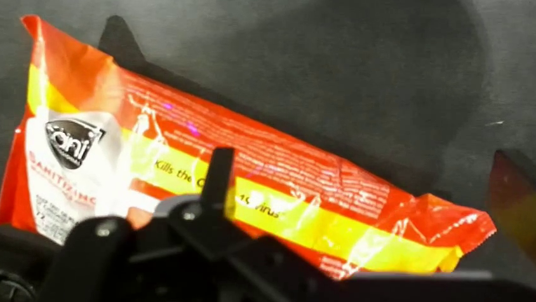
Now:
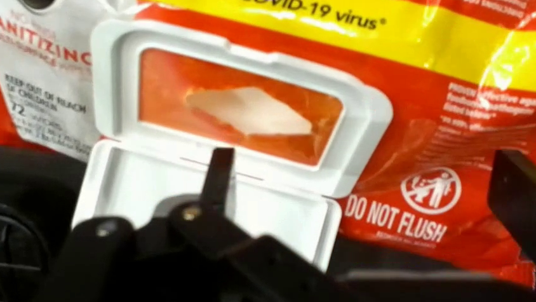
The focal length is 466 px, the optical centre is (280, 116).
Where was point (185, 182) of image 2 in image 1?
hidden
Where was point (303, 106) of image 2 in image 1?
hidden
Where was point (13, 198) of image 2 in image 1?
[22, 270]
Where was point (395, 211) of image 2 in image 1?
out of view
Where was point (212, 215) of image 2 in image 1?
on the gripper
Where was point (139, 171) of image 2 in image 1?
hidden
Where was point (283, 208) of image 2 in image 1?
out of view
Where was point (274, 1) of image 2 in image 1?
hidden
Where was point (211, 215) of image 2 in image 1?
on the gripper
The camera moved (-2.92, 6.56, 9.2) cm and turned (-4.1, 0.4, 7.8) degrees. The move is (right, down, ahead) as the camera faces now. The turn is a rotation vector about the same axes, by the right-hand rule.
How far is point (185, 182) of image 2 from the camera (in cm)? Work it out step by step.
In image 1: hidden, so can't triangulate
Depth by eye ≈ 20.0 cm
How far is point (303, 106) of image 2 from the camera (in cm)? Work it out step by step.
In image 1: hidden, so can't triangulate
Depth by eye ≈ 17.3 cm
